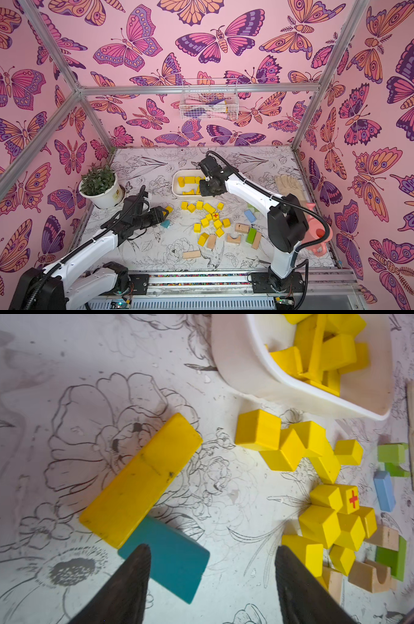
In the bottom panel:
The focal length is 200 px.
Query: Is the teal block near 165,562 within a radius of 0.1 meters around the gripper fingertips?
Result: yes
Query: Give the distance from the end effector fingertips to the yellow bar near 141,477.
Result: ~0.071 meters
